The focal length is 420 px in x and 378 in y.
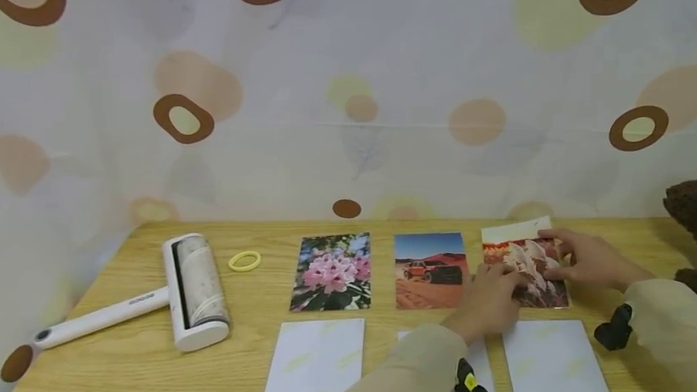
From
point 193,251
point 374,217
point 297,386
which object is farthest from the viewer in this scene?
point 374,217

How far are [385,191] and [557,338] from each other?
325 millimetres

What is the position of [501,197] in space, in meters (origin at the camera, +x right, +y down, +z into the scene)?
(0.233, 0.002, 0.617)

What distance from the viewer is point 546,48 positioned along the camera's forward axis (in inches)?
18.06

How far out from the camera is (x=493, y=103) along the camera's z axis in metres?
0.515

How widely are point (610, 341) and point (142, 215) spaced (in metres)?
0.677

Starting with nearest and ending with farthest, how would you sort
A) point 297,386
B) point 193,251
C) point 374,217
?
point 297,386, point 193,251, point 374,217

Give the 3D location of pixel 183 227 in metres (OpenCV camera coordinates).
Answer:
(-0.255, 0.056, 0.714)

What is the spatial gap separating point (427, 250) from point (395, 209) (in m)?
0.096

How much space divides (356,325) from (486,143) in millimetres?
313

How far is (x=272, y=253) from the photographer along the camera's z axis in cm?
64.1

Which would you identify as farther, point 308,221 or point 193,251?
point 308,221

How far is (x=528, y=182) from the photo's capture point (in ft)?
1.936

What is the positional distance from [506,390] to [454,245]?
0.242 m

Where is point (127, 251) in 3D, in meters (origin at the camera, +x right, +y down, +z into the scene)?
(-0.318, 0.092, 0.675)

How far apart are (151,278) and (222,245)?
103mm

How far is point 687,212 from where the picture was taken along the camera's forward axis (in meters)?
0.495

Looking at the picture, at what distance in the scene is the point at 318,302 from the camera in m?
0.552

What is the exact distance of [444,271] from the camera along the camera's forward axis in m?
0.572

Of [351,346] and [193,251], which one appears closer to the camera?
[351,346]

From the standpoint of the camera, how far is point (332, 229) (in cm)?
67.6

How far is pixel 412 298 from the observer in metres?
0.537
